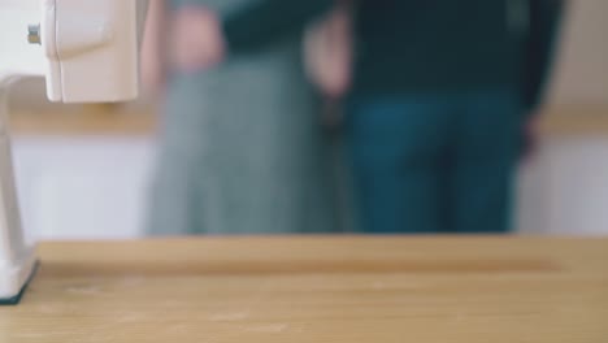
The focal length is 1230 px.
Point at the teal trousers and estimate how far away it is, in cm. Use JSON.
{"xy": [434, 161], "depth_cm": 275.5}
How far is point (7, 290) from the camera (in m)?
1.79
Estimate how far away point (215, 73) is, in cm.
259.1
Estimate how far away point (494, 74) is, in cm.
270.2
